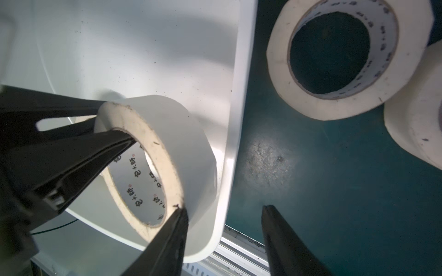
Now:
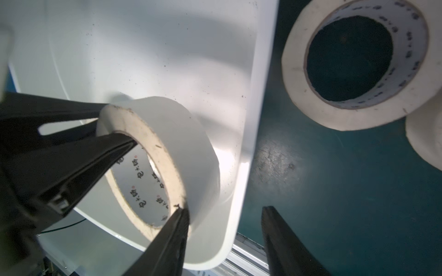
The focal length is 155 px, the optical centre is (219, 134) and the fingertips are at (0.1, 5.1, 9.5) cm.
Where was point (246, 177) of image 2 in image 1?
[231, 170]
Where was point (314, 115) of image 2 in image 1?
[298, 106]
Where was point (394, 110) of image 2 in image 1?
[370, 99]
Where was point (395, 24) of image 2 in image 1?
[370, 19]
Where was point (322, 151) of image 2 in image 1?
[308, 142]
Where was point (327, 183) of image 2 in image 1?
[313, 174]
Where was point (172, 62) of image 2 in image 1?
[164, 60]
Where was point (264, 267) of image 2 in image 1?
[257, 261]
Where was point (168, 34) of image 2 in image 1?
[159, 32]
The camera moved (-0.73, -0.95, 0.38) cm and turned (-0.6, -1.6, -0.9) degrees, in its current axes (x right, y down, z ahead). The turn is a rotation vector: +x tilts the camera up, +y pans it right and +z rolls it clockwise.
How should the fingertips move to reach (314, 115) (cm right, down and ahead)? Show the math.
In image 1: (298, 106)
Lens distortion: small
Without the rotation = (298, 106) rotated by (0.6, 1.6, 0.9) degrees = (304, 105)
Disparity in x = 304 - 314 = -10 px
Pixels from centre = 304 - 219 = 85 px
Depth = (focal length * move right - pixels from centre * move ahead) / disparity = (155 * (-0.73) - 85 * 0.38) / (-10) = (-113.15 - 32.3) / (-10) = -145.45 / (-10) = 14.5 cm
Right of the camera = (x - centre x) * depth / focal length = (314 - 219) * 14.5 / 155 = 8.9 cm
Down from the camera = (y - centre y) * depth / focal length = (115 - 134) * 14.5 / 155 = -1.8 cm
Offset = (right, down, depth) - fingertips = (8.9, -1.8, 14.5) - (0.1, 5.1, 9.5) = (8.8, -6.9, 5.0) cm
Between the fingers? no
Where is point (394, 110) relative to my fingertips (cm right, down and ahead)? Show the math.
In image 1: (370, 99)
Lens distortion: small
Without the rotation = (370, 99) rotated by (0.6, 1.6, 0.9) degrees = (380, 99)
Disparity in x = 380 - 394 = -14 px
Pixels from centre = 380 - 219 = 161 px
Depth = (focal length * move right - pixels from centre * move ahead) / disparity = (155 * (-0.73) - 161 * 0.38) / (-14) = (-113.15 - 61.18) / (-14) = -174.33 / (-14) = 12.5 cm
Right of the camera = (x - centre x) * depth / focal length = (394 - 219) * 12.5 / 155 = 14.1 cm
Down from the camera = (y - centre y) * depth / focal length = (110 - 134) * 12.5 / 155 = -1.9 cm
Offset = (right, down, depth) - fingertips = (14.1, -1.9, 12.5) - (0.1, 5.1, 9.5) = (14.0, -7.0, 3.0) cm
Between the fingers? no
